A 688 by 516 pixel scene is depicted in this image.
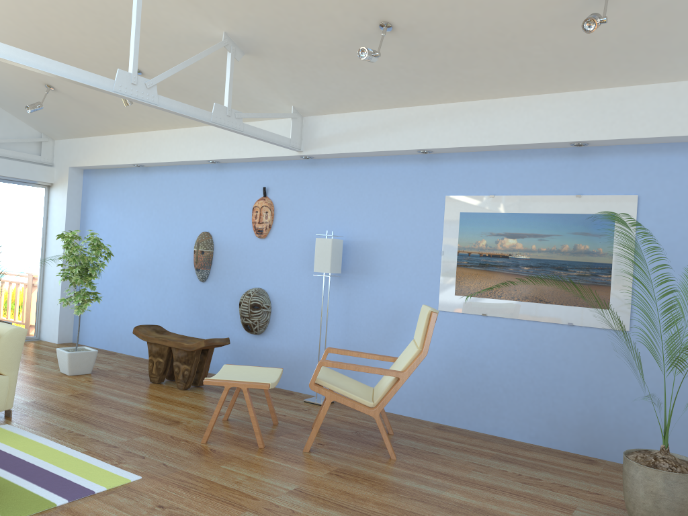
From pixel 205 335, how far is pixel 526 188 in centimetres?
362

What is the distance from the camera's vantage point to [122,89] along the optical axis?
383 centimetres

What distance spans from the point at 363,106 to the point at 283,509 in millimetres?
3282

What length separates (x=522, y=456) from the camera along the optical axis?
13.5 ft

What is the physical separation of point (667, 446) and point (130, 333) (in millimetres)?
5706

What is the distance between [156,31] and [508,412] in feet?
13.4

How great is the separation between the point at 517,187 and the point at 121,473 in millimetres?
3331

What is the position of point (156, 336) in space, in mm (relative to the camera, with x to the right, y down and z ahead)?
(-1760, 740, 5585)

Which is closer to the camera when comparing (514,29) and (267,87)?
(514,29)

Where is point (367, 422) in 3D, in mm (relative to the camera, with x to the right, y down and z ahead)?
(189, 1303, 4726)

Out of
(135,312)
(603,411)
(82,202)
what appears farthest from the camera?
(82,202)

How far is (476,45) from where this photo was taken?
3.98 metres

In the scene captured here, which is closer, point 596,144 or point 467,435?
point 596,144

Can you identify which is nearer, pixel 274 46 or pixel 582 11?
pixel 582 11

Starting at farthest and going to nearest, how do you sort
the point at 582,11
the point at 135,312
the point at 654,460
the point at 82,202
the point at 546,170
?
the point at 82,202
the point at 135,312
the point at 546,170
the point at 582,11
the point at 654,460

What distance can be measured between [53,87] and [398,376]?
4.82m

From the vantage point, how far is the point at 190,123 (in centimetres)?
615

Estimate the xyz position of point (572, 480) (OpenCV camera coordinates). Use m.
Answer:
(1.42, 1.38, 3.69)

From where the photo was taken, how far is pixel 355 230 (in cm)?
533

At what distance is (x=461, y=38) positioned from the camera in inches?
156

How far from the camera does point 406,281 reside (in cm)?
503

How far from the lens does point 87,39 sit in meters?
5.17

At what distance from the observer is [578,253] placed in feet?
14.1
